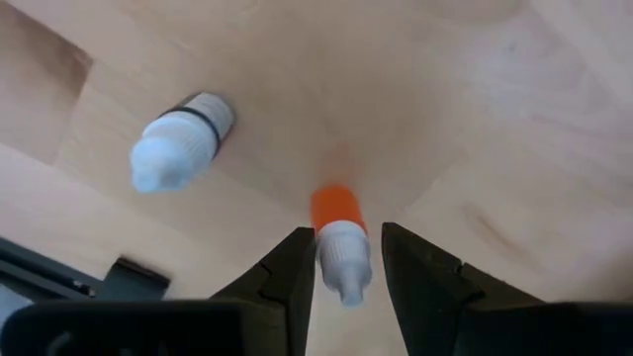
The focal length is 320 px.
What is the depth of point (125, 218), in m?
0.13
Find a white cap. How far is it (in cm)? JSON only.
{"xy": [343, 245], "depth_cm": 9.5}
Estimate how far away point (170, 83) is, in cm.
10.5
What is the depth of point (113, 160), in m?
0.12
